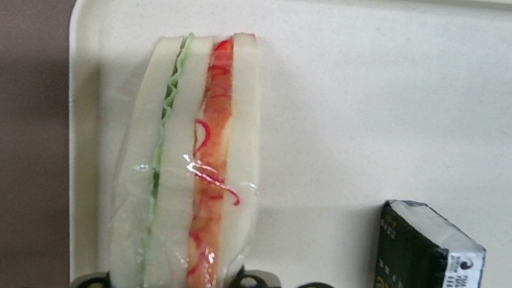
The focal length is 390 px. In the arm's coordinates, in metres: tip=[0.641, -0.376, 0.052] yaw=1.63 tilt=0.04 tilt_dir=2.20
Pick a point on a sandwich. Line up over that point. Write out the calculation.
Sandwich: pixel (195, 183)
Going straight down, the gripper lands at: (204, 251)
Offset right in the image ≈ -0.001 m
Offset up in the image ≈ 0.038 m
Image right, in the arm's axes = (cos(yaw), sin(yaw)) = (cos(1.63), sin(1.63)) = (-0.059, 0.998)
Image up, in the arm's axes = (-sin(yaw), cos(yaw)) = (-0.998, -0.059)
Move = offset right × image right + offset up × image up = -0.001 × (-0.059, 0.998) + 0.038 × (-0.998, -0.059) = (-0.038, -0.003) m
Target = tip + move = (0.641, -0.376) + (-0.038, -0.003) = (0.603, -0.379) m
Distance to move = √((-0.038)² + (-0.003)²) = 0.038 m
Lined up before the move (within 0.02 m)? 0.038 ≥ 0.02, so no
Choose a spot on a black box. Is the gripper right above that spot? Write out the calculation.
Black box: pixel (425, 277)
Going straight down, the gripper lands at: (204, 251)
Offset right in the image ≈ 0.095 m
Offset up in the image ≈ -0.013 m
Image right, in the arm's axes = (cos(yaw), sin(yaw)) = (cos(1.63), sin(1.63)) = (-0.059, 0.998)
Image up, in the arm's axes = (-sin(yaw), cos(yaw)) = (-0.998, -0.059)
Move = offset right × image right + offset up × image up = 0.095 × (-0.059, 0.998) + (-0.013) × (-0.998, -0.059) = (0.007, 0.096) m
Target = tip + move = (0.641, -0.376) + (0.007, 0.096) = (0.648, -0.280) m
Distance to move = √(0.007² + 0.096²) = 0.096 m
Lined up (within 0.02 m)? 0.096 ≥ 0.02, so no
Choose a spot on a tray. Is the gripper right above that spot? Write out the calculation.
Tray: pixel (358, 84)
Going straight down, the gripper lands at: (204, 251)
Offset right in the image ≈ 0.080 m
Offset up in the image ≈ 0.068 m
Image right, in the arm's axes = (cos(yaw), sin(yaw)) = (cos(1.63), sin(1.63)) = (-0.059, 0.998)
Image up, in the arm's axes = (-sin(yaw), cos(yaw)) = (-0.998, -0.059)
Move = offset right × image right + offset up × image up = 0.080 × (-0.059, 0.998) + 0.068 × (-0.998, -0.059) = (-0.073, 0.076) m
Target = tip + move = (0.641, -0.376) + (-0.073, 0.076) = (0.568, -0.300) m
Distance to move = √((-0.073)² + 0.076²) = 0.105 m
Lined up (within 0.02 m)? 0.105 ≥ 0.02, so no
